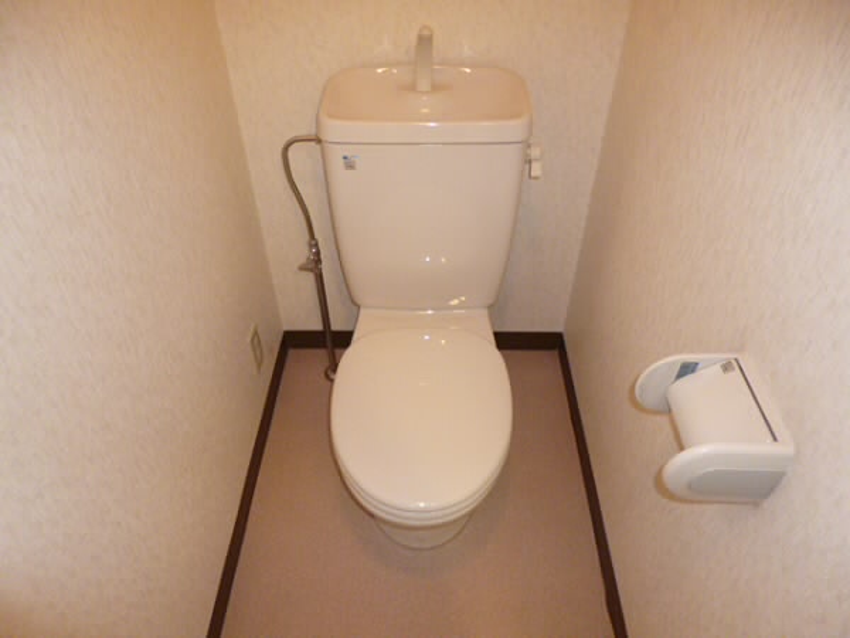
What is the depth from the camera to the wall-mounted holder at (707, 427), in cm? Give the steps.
Opposite edges: (635, 380), (790, 467)
Physical size across the view: about 22.6 cm
Size in the image = sqrt((790 - 635)^2 + (467 - 380)^2) = 178 px
Focal length: about 590 px
Distance = focal length * physical size / size in the image = 590 * 22.6 / 178 = 74.9 cm
